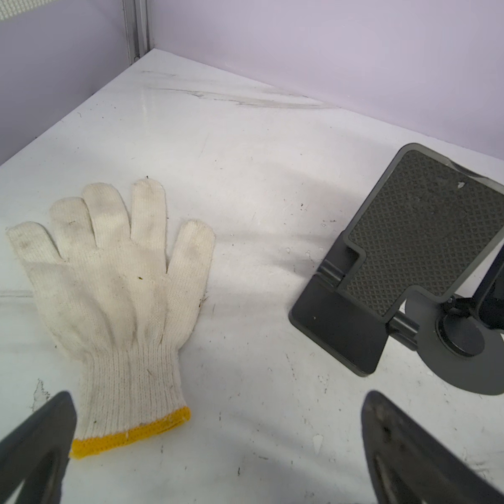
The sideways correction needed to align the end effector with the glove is 3.0 inches to the left.
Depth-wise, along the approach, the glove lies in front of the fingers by 4.1 inches.
